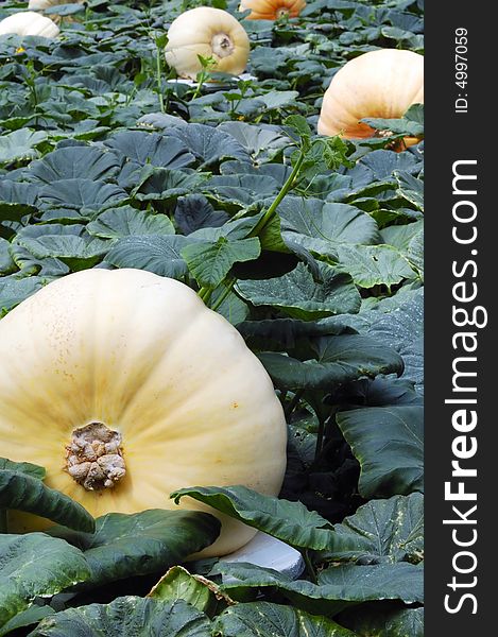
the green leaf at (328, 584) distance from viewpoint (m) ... 4.0
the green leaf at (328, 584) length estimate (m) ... 0.4
